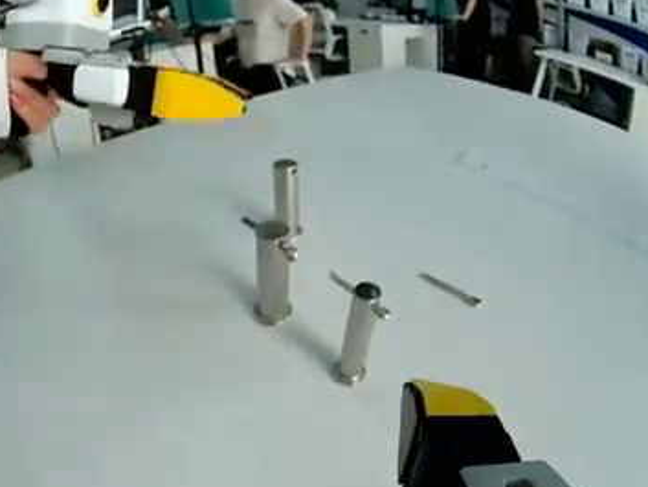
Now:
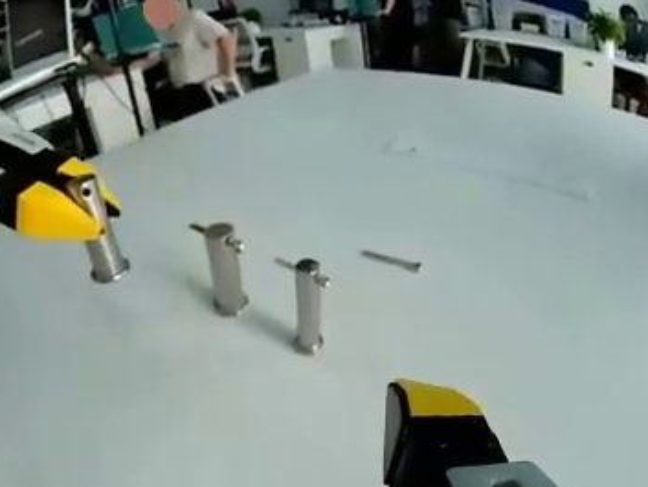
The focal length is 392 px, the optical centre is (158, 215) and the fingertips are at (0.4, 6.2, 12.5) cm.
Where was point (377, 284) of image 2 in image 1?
[434, 313]
